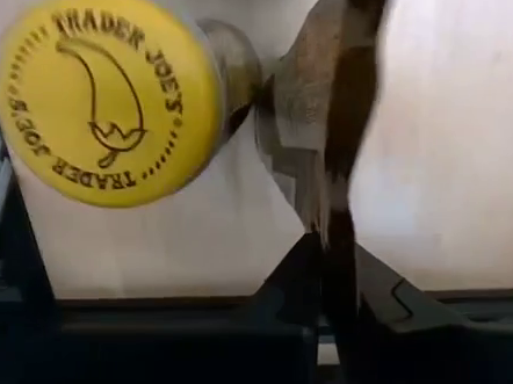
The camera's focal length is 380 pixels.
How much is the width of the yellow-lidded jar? 5.0 cm
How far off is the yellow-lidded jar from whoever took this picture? 8.1 cm
